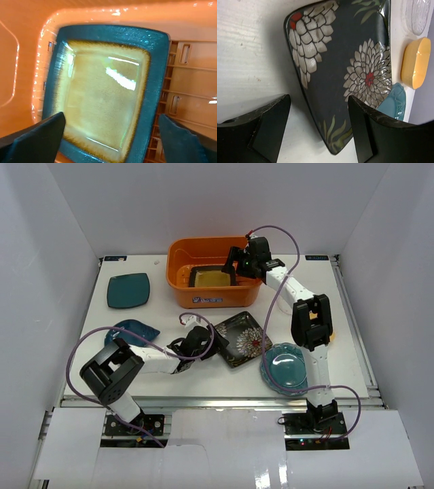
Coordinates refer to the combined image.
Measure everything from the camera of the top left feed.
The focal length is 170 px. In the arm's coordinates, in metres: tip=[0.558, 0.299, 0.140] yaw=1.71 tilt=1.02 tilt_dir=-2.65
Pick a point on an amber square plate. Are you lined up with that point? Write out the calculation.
Amber square plate: at (105, 96)
Spot straight below the gripper: (137, 114)
Gap right in the picture ~ -0.057 m
Gap up in the picture ~ 0.022 m
Picture right, in the arm's axes = (cos(yaw), sin(yaw)) = (cos(1.71), sin(1.71)) = (-0.139, 0.990)
Picture up, in the arm's axes = (-sin(yaw), cos(yaw)) = (-0.990, -0.139)
Move = gap right * picture right + gap up * picture up = -0.057 * (-0.139, 0.990) + 0.022 * (-0.990, -0.139) = (-0.014, -0.059) m
Goal = tip + move = (0.558, 0.299) + (-0.014, -0.059) = (0.544, 0.240) m
Distance to move = sqrt((-0.014)**2 + (-0.059)**2) = 0.061 m
Lined up (within 0.02 m)? 0.061 >= 0.02, so no
